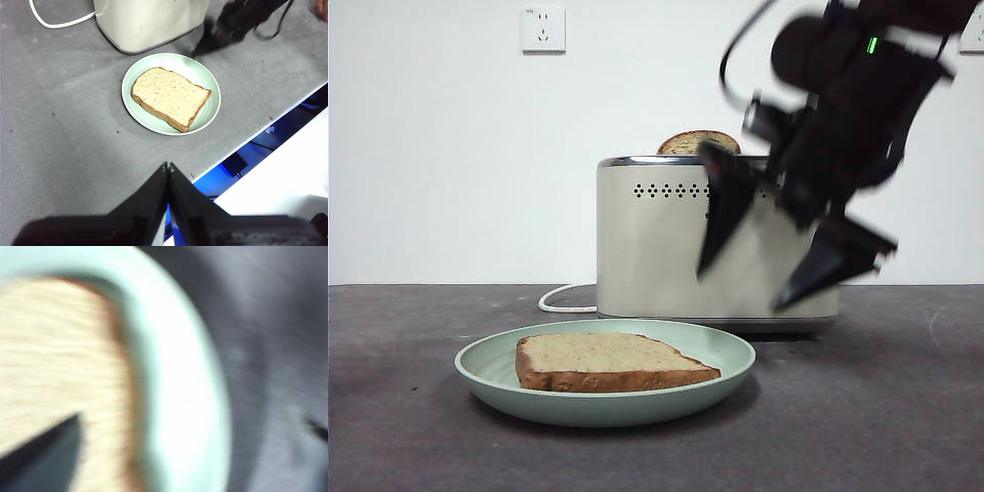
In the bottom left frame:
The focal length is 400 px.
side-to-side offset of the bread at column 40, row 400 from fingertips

2.9 inches to the left.

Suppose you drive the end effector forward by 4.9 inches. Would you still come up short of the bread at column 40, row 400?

No.

